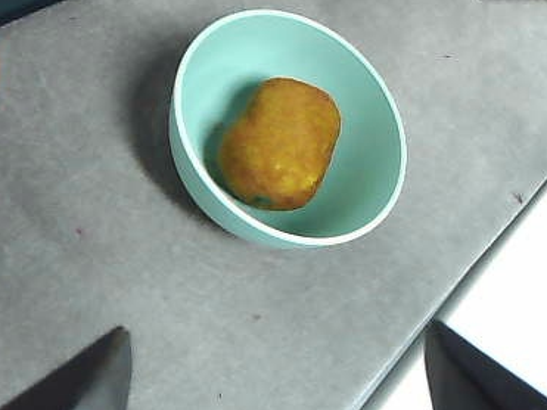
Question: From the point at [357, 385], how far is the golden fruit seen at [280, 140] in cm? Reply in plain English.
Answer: Approximately 12.8 cm.

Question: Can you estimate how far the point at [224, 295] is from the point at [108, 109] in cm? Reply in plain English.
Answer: Around 10.8 cm, point to point.

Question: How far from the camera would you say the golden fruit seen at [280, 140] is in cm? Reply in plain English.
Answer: It's about 31.3 cm away.

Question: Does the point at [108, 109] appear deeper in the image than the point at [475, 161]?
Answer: no

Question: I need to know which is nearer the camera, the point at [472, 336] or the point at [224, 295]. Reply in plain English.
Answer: It's the point at [224, 295].

